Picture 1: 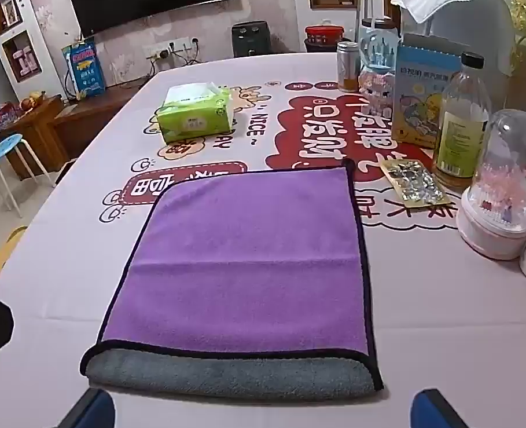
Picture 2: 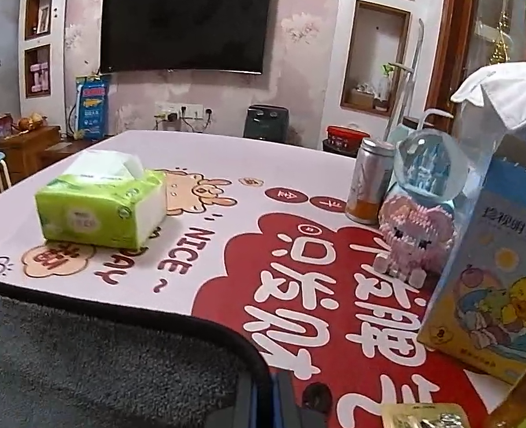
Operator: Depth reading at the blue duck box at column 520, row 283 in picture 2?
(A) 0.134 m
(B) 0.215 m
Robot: (B) 0.215 m
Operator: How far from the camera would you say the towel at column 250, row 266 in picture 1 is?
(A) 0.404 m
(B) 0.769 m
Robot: (A) 0.404 m
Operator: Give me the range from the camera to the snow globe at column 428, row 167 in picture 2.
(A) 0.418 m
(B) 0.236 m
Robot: (A) 0.418 m
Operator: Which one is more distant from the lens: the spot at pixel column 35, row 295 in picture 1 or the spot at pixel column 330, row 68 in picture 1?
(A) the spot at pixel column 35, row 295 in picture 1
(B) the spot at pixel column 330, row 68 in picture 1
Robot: (B) the spot at pixel column 330, row 68 in picture 1
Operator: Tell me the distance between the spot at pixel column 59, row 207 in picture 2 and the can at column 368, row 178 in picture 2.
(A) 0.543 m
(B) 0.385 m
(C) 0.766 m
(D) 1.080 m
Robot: (B) 0.385 m
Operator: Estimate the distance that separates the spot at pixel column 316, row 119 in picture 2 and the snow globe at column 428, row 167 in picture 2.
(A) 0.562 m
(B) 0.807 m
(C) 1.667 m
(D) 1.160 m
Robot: (C) 1.667 m
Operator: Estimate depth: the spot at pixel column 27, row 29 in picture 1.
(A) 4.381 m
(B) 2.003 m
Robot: (B) 2.003 m
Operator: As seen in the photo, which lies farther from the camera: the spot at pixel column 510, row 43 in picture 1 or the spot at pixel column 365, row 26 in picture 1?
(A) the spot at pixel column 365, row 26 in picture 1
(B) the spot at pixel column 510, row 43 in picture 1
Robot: (A) the spot at pixel column 365, row 26 in picture 1
